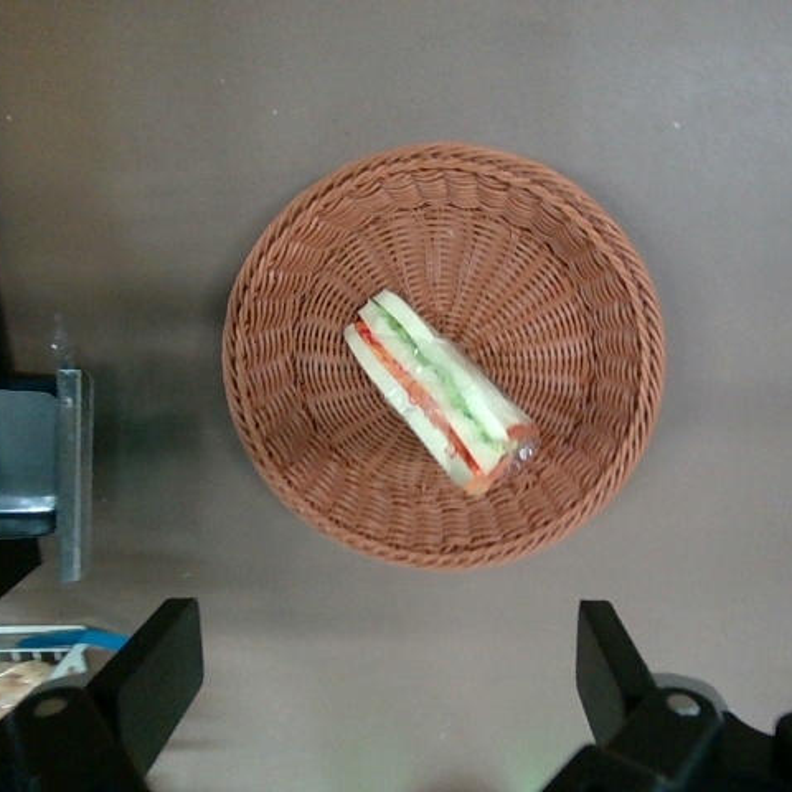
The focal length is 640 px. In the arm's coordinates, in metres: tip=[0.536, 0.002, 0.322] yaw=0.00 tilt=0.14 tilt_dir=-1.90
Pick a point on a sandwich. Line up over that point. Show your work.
Sandwich: at (441, 393)
Where the gripper would land: (437, 374)
Gap right in the picture ≈ 0.002 m
Gap up in the picture ≈ -0.010 m
Picture right, in the arm's axes = (cos(yaw), sin(yaw)) = (cos(0.00), sin(0.00)) = (1.000, 0.000)
Picture up, in the arm's axes = (-sin(yaw), cos(yaw)) = (0.000, 1.000)
Move = gap right * picture right + gap up * picture up = 0.002 * (1.000, 0.000) + (-0.010) * (0.000, 1.000) = (0.002, -0.010) m
Goal = tip + move = (0.536, 0.002) + (0.002, -0.010) = (0.538, -0.008) m
Length of the move = sqrt(0.002^2 + (-0.010)^2) = 0.010 m
Lined up before the move (within 0.02 m)? 0.010 < 0.02, so yes
